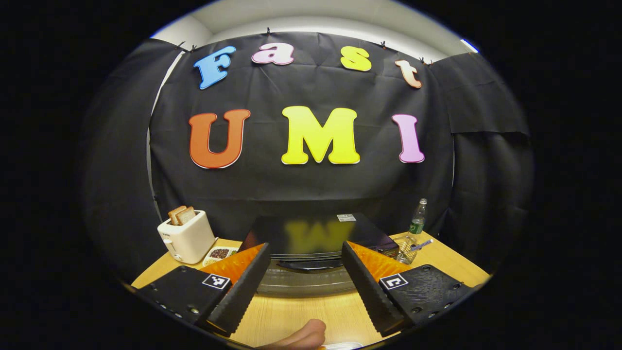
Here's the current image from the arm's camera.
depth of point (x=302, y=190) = 62.4 cm
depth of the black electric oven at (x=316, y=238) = 30.3 cm
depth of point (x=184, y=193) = 55.7 cm
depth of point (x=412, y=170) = 64.5 cm
